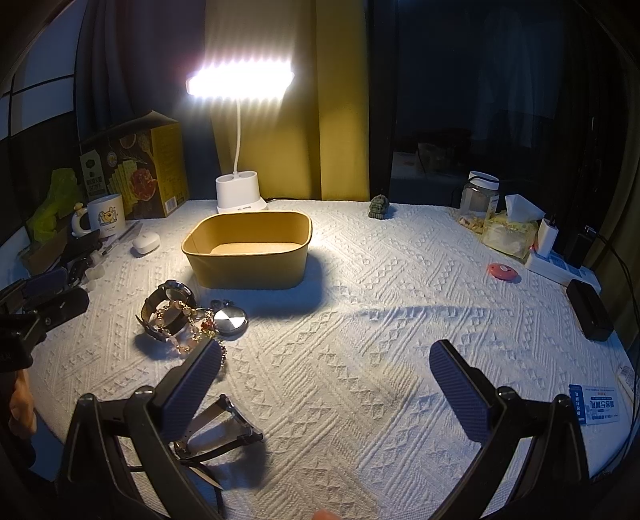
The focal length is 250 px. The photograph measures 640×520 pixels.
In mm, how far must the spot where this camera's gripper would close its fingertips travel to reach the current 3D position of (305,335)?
114

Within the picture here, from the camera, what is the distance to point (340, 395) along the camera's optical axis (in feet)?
0.605

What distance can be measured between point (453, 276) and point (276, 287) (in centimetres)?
23.9

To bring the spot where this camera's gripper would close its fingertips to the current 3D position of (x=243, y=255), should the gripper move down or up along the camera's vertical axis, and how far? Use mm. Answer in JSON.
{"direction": "up", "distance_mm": 49}

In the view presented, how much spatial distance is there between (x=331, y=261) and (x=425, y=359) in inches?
7.37

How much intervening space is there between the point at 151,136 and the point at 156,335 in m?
0.421

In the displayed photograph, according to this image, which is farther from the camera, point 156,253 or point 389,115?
point 389,115

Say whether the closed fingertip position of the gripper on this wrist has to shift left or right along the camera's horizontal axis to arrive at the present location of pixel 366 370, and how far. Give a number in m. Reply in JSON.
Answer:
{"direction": "right", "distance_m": 0.037}

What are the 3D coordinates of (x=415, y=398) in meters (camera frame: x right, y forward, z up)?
(0.078, 0.176, -0.111)

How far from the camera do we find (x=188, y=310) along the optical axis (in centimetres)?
22.4

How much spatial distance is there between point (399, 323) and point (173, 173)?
0.568 m

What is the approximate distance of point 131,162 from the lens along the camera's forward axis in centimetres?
38.6

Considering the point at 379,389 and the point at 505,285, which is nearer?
the point at 379,389

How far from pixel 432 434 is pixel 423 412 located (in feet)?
0.074

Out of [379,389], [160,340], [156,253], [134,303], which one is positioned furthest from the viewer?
[156,253]

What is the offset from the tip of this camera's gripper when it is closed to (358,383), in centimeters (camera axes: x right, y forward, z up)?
(2.8, 6.3, -6.3)

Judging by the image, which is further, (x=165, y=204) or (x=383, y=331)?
(x=165, y=204)

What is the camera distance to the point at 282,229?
0.360 meters

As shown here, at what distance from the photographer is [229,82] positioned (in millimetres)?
252

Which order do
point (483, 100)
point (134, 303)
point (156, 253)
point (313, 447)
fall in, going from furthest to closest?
1. point (483, 100)
2. point (156, 253)
3. point (134, 303)
4. point (313, 447)

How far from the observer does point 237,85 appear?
0.266m

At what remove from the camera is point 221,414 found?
0.163 metres

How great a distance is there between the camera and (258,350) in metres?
0.221

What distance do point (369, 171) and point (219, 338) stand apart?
1.412 feet

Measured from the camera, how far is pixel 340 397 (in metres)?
0.183

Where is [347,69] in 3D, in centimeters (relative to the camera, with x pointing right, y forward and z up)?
(4.3, 33.7, 36.3)

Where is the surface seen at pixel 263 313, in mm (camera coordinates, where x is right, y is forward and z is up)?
(-67, 261, -50)
